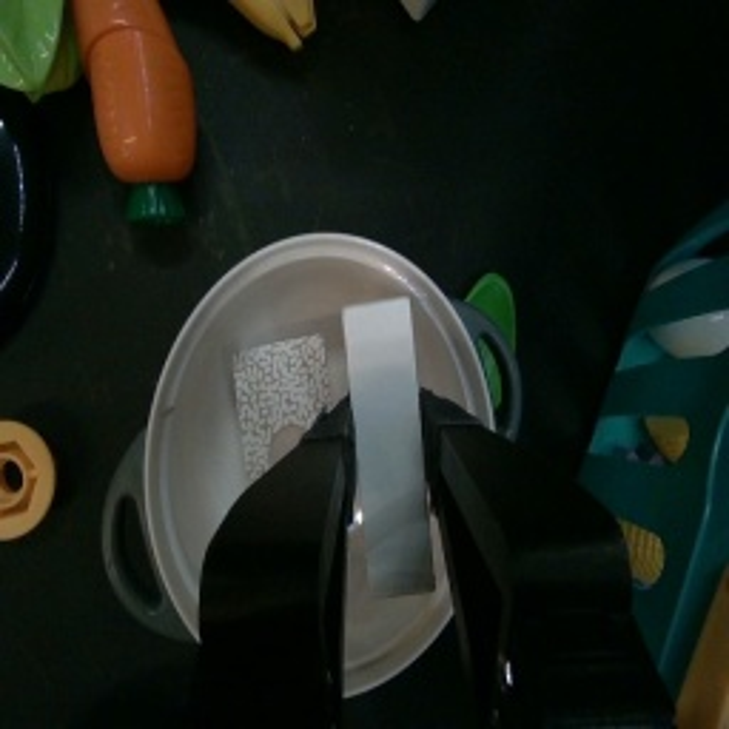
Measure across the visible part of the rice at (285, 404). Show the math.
Physical size ≈ 3.4 cm
Edges: (236, 413), (329, 398)
Size in pixels = √((329 − 236)² + (413 − 398)²) = 94 px
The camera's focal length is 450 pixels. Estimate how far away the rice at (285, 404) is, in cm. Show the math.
Distance from the camera = focal length × physical size / size in pixels = 450 × 3.4 / 94 = 16.3 cm
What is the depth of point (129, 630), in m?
0.172
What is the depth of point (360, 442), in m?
0.124
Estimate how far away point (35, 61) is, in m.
0.145
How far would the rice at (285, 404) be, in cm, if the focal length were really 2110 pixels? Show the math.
Distance from the camera = focal length × physical size / size in pixels = 2110 × 3.4 / 94 = 76.3 cm
